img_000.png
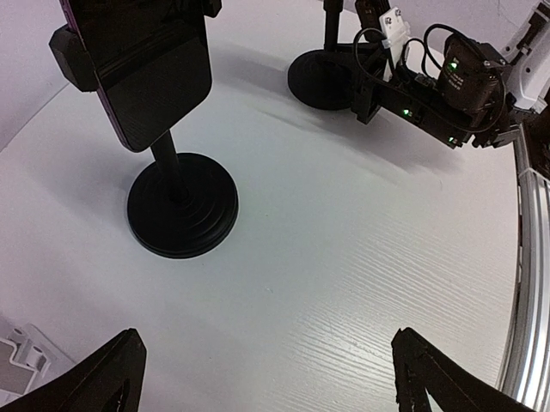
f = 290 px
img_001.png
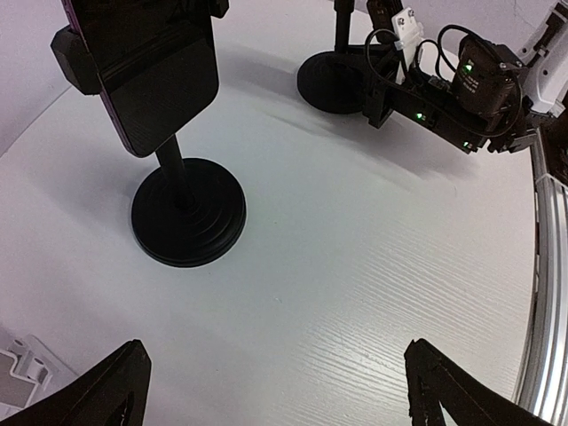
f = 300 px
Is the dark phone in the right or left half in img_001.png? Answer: left
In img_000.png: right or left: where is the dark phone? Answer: left
